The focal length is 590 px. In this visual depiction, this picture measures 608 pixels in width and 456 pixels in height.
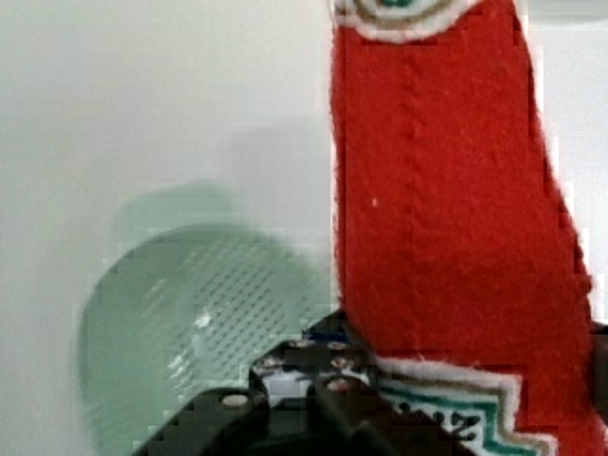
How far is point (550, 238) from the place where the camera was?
0.450 feet

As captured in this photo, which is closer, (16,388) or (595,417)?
(595,417)

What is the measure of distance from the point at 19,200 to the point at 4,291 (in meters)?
0.06

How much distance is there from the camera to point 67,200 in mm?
418

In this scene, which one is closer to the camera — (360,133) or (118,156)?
(360,133)

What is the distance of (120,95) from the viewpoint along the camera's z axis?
0.42 meters

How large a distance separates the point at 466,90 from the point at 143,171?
1.042 feet

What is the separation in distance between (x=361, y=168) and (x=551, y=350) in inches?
2.49

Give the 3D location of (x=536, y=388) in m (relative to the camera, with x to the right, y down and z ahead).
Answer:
(0.055, 0.038, 0.135)

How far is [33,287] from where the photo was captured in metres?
0.41

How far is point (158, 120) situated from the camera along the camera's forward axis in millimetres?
418

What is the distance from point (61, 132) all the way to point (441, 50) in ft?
1.15

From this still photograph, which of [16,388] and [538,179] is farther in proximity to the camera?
[16,388]

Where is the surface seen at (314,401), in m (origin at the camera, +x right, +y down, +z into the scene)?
(0.002, 0.031, 0.104)

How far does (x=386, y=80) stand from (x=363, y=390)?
0.07 m

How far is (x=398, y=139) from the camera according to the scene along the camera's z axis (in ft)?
0.45

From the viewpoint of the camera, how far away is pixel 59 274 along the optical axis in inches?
16.32

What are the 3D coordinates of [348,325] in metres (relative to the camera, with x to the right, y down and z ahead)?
(0.011, 0.024, 0.141)

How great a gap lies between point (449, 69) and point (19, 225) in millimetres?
365

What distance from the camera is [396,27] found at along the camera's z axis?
0.448 feet

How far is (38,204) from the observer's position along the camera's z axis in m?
0.42
